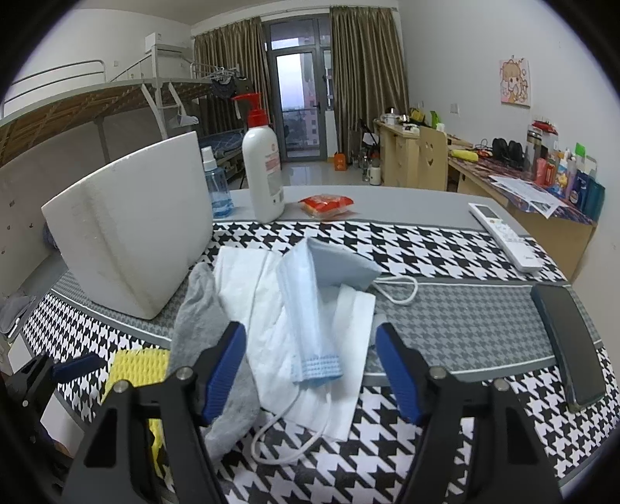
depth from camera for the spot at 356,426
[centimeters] Roughly 12.4 centimeters
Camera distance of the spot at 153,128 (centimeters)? Roughly 224.2 centimeters
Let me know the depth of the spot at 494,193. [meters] Roughly 0.483 meters
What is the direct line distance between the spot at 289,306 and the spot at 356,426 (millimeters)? Roughly 91 millimeters
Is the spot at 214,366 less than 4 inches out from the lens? Yep
